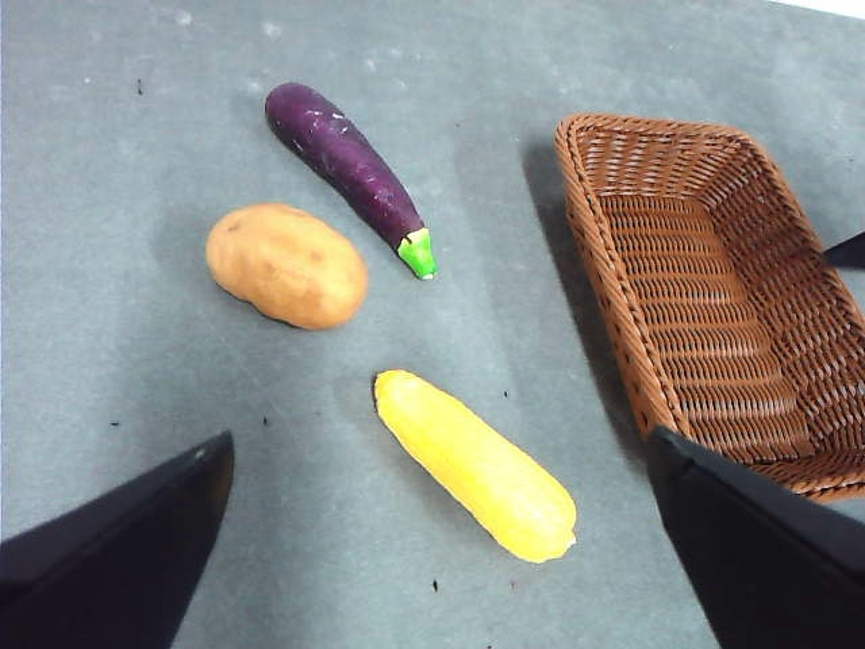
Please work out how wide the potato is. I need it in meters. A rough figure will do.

0.06 metres

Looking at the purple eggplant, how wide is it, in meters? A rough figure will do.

That'd be about 0.04 metres.

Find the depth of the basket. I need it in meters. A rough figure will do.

That's 0.46 metres.

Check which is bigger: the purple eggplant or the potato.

The purple eggplant is bigger in reality.

